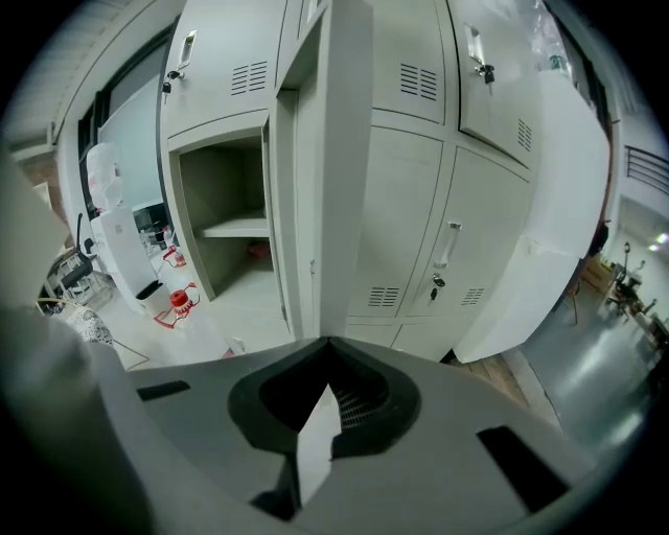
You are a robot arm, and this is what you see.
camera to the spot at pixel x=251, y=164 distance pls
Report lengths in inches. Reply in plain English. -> The camera is 22.1 inches from the spot at pixel x=251, y=164.
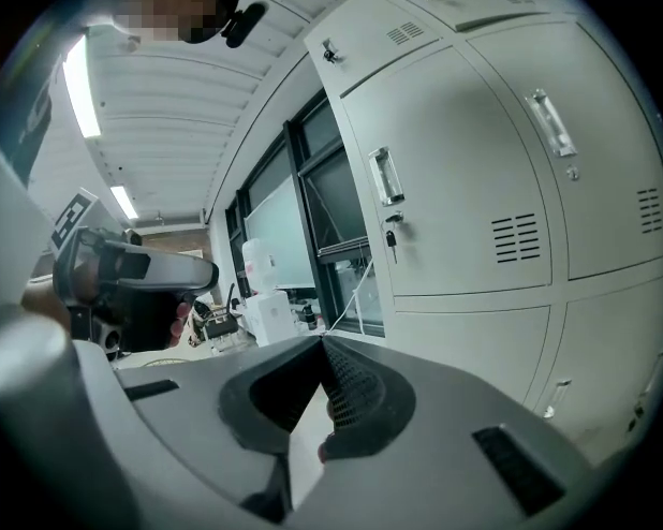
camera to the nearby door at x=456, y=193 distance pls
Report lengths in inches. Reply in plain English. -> The camera is 7.6 inches from the nearby door at x=456, y=193.
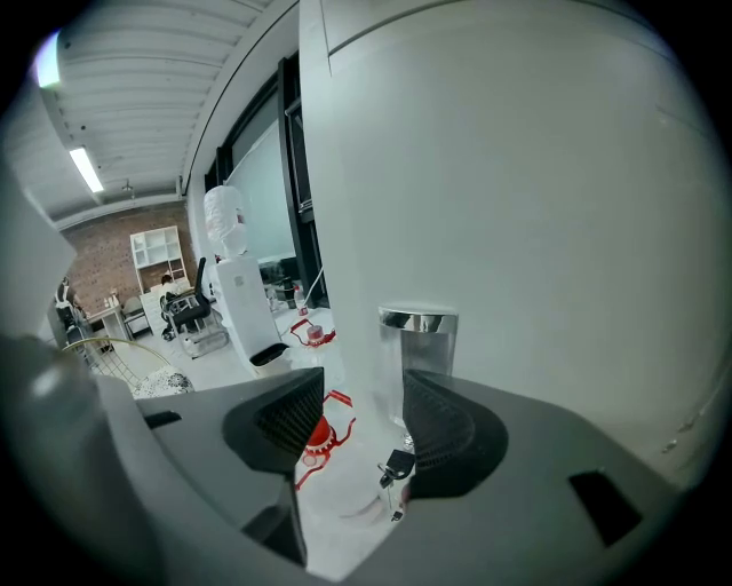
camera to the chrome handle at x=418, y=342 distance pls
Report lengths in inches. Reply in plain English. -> The camera is 3.8 inches from the chrome handle at x=418, y=342.
